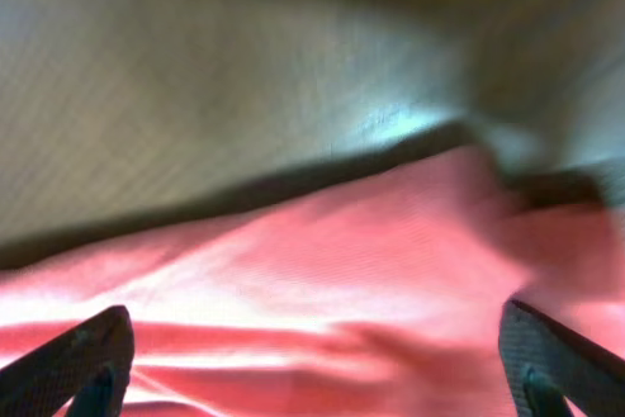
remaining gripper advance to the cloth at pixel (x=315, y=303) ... 3.6 cm
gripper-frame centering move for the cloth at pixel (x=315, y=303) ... right by 0.1 cm and down by 2.1 cm
